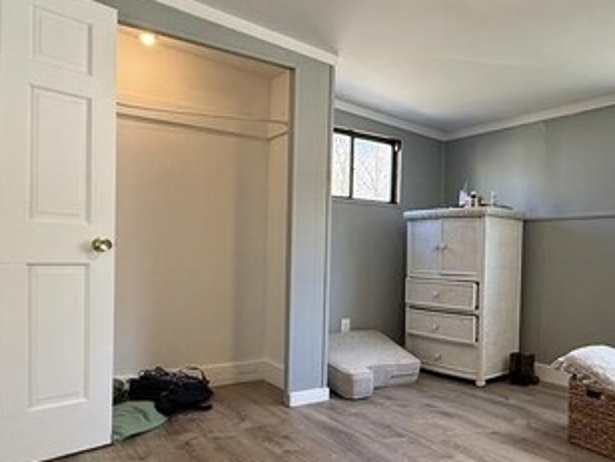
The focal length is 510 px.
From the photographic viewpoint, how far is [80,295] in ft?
8.03

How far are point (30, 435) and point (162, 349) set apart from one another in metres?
1.31

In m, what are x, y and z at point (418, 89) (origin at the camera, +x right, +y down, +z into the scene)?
(0.85, -1.03, 3.74)

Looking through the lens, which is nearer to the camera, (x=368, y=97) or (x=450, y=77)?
(x=450, y=77)

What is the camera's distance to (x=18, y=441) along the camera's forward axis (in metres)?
2.29

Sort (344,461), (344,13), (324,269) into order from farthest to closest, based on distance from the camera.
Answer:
(324,269), (344,13), (344,461)

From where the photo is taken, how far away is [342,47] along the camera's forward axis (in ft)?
10.5

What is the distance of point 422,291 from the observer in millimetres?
4031

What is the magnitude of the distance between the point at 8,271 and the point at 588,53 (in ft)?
10.1

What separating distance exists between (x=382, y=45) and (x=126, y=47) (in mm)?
1592

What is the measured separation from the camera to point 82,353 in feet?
8.01

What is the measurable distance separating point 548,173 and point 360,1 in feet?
7.03

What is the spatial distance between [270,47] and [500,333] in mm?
2521

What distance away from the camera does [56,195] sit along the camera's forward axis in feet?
7.90

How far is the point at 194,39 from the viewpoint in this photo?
288 cm

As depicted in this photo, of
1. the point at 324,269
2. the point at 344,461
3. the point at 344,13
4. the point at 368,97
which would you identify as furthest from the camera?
the point at 368,97

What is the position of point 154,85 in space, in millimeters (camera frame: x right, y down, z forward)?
(-904, -908, 3606)

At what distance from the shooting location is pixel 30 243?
2.33m

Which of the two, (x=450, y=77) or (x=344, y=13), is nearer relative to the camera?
(x=344, y=13)

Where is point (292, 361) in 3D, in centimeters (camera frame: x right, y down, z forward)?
(-5, 80, 313)

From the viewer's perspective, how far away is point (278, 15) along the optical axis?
288cm

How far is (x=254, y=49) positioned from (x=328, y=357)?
77.4 inches

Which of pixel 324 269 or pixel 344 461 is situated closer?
pixel 344 461
